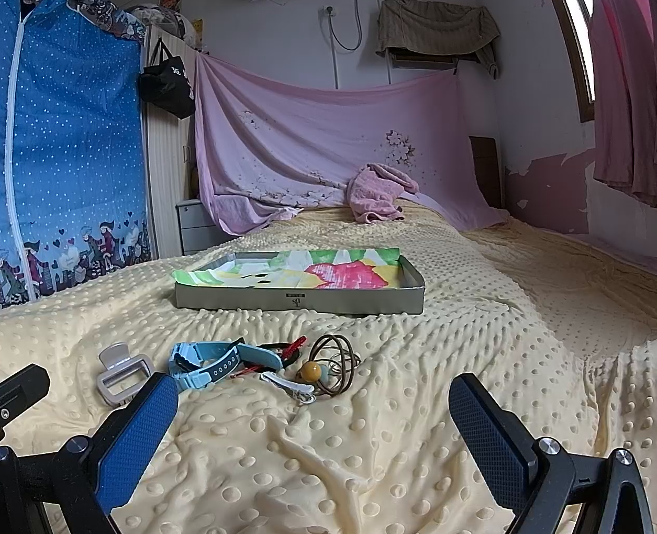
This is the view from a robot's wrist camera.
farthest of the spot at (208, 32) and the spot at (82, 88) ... The spot at (208, 32)
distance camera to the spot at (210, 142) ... 169.2 cm
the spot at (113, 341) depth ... 30.6 cm
